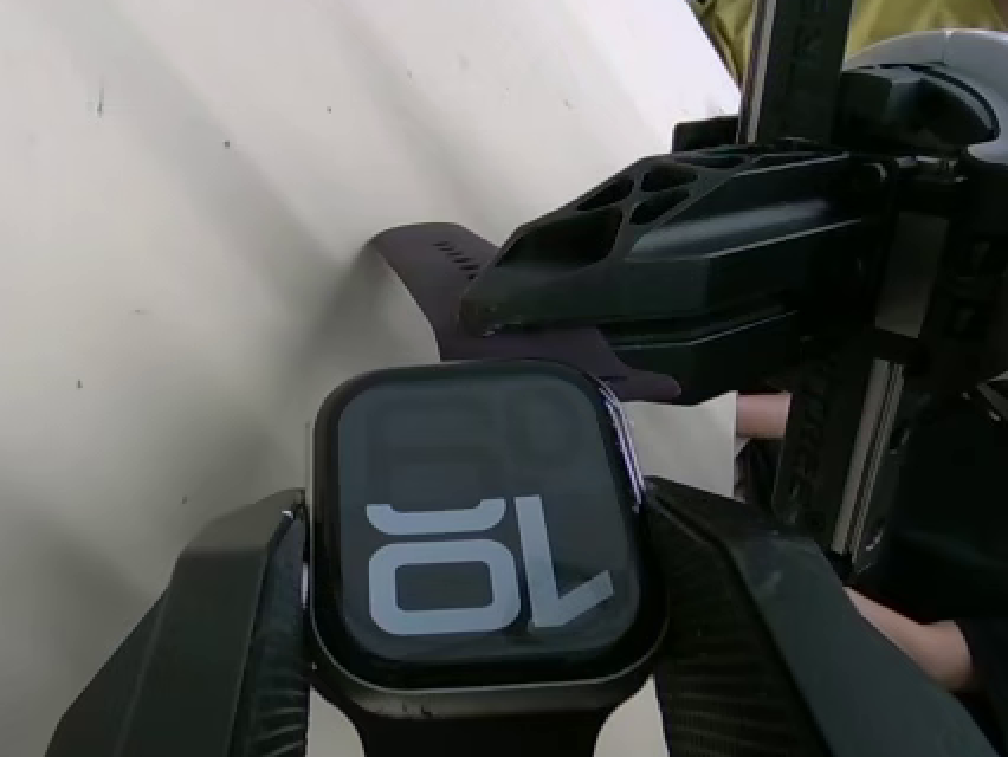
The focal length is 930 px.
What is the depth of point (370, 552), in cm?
9.0
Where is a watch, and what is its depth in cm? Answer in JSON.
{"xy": [488, 604], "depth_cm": 8.6}
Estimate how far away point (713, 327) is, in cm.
13.1
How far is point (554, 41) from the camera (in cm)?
40.3
